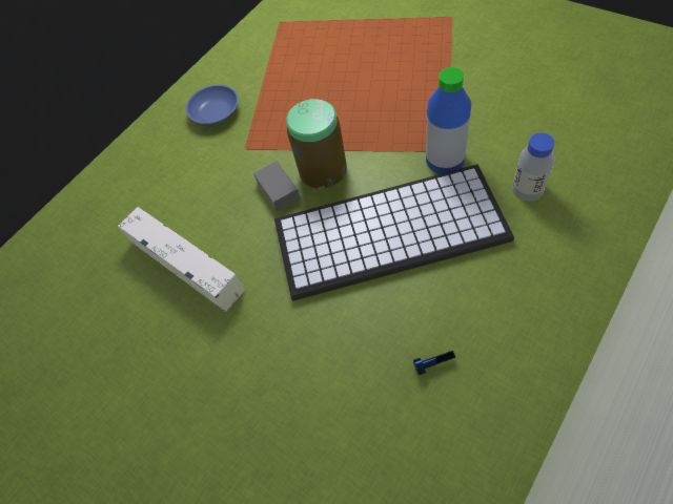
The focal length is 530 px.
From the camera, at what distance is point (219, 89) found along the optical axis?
2.975 ft

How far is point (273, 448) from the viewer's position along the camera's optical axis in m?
0.609

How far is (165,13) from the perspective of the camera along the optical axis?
2399 mm

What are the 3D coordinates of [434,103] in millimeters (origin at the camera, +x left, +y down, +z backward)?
(-125, -190, -682)

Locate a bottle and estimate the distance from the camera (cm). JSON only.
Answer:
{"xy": [534, 167], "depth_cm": 67.7}

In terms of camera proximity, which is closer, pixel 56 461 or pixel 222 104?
pixel 56 461

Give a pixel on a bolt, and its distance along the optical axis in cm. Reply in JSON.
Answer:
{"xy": [431, 361], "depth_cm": 62.3}

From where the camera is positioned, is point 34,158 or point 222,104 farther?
point 34,158

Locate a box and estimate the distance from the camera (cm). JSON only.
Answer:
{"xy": [182, 258], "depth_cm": 70.2}

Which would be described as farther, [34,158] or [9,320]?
[34,158]

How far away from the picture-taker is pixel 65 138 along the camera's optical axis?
81.26 inches

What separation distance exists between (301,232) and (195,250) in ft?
0.471

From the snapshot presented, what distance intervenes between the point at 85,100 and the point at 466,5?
68.55 inches

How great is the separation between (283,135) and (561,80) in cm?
44.6

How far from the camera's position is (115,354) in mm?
695

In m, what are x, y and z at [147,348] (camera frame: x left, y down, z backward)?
(0.245, 0.125, -0.694)

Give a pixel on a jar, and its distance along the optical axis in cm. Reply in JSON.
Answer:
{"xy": [317, 143], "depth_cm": 70.6}

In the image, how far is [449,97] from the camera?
2.183 ft

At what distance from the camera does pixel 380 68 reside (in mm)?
905

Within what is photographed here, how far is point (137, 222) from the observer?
0.743 metres

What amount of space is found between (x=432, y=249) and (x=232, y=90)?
0.445 m
